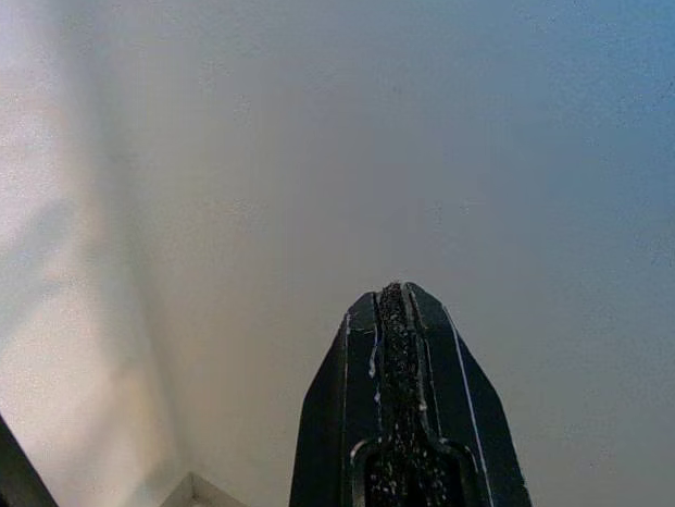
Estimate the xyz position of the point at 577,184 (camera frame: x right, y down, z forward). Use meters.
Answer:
(0.139, -0.040, 0.256)

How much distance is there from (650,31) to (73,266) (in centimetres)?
52.2

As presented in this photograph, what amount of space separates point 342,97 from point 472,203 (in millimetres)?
112

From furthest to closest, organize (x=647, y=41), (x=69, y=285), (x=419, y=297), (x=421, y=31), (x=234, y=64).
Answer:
(x=69, y=285) → (x=234, y=64) → (x=421, y=31) → (x=647, y=41) → (x=419, y=297)

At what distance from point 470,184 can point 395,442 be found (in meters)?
0.245

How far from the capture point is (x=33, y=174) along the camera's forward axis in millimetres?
413

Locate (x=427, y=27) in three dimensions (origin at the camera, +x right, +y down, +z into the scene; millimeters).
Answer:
(52, -129, 254)

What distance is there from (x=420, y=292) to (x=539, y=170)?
0.658ft

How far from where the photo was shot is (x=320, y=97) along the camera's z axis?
0.309 metres

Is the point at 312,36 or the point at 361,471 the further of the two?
the point at 312,36

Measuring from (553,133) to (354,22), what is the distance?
0.135 meters

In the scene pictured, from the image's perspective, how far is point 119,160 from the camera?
0.458 m

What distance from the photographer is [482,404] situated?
0.233ft

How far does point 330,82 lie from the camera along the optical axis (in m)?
0.299

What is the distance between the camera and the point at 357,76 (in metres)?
0.288

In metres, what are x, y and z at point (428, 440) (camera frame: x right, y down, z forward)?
(0.014, 0.028, 0.066)

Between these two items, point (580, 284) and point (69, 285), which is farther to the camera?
point (69, 285)

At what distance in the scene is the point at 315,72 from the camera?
30.1 cm

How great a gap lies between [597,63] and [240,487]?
2.642 ft

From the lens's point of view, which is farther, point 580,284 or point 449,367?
point 580,284

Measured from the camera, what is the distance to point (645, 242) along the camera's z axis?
0.829 feet

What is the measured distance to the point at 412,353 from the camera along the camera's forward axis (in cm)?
7.9

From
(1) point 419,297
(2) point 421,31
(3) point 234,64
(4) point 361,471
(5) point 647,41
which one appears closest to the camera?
(4) point 361,471
